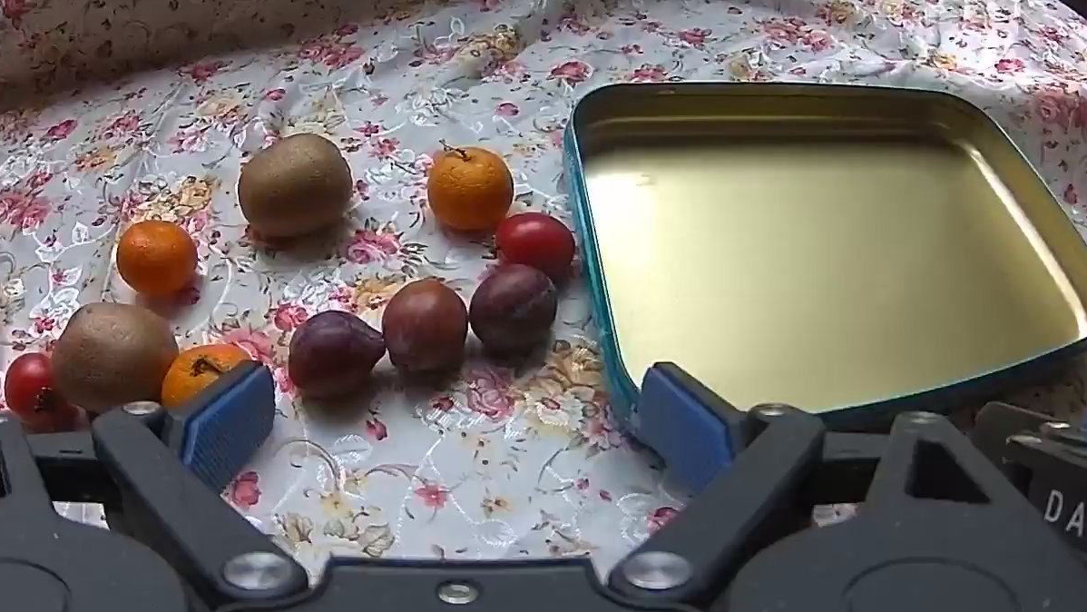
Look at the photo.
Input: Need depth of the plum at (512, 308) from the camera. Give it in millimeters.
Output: Close to 275 mm.
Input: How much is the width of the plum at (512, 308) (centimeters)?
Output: I'd put it at 3.7 cm.
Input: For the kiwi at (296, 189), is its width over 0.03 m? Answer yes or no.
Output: yes
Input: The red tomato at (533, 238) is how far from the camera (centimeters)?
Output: Approximately 30.5 cm.
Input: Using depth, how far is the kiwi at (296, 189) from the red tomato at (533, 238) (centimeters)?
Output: Looks like 11.5 cm.
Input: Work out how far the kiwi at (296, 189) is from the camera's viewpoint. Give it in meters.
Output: 0.320 m.
